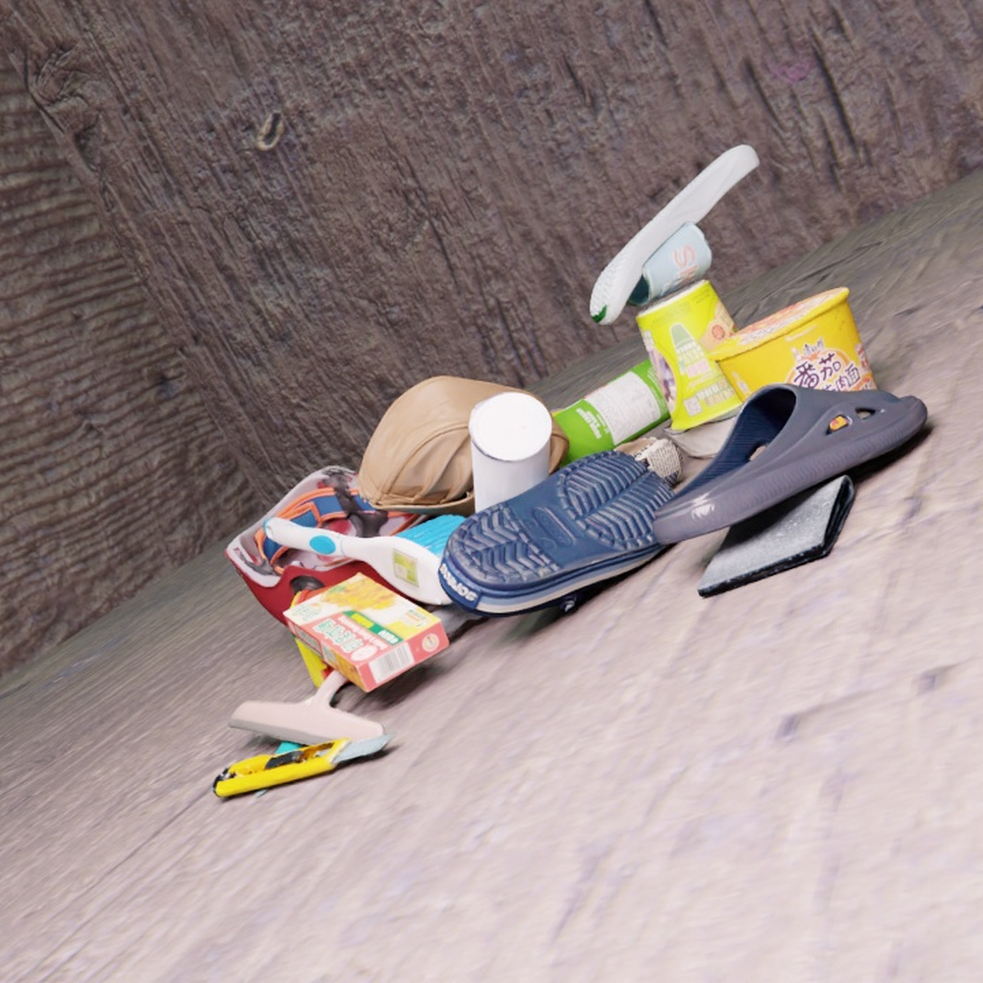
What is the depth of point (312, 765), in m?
0.920
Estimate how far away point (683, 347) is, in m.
1.188
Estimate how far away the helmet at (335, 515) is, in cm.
131.9
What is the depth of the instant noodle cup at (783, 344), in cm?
114.1
